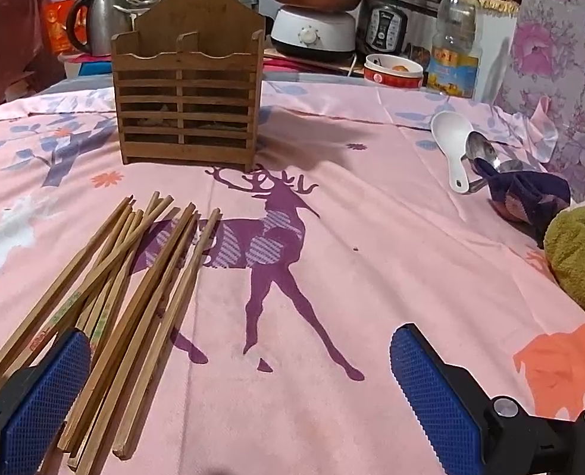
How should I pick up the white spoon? Grip it by its handle.
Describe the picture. A gripper with blue textured pads reaches over a pink patterned tablecloth with thin wooden sticks, a slatted wooden holder, spoons and cloths, with kitchen items behind.
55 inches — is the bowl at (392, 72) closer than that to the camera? yep
